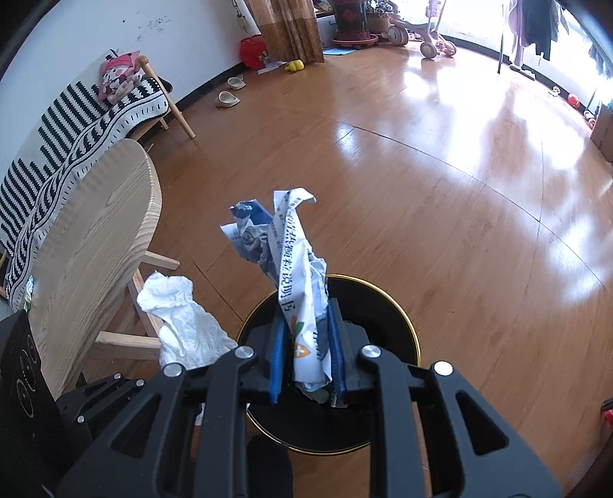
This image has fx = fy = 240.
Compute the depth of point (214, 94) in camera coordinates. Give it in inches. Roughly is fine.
Around 60 in
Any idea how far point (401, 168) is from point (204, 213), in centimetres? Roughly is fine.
Around 71 cm
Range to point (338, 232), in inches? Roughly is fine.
Around 25 in
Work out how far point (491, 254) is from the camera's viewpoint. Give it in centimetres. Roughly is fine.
Around 50 cm
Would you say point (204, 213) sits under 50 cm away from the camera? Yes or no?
No
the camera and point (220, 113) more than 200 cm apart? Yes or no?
No
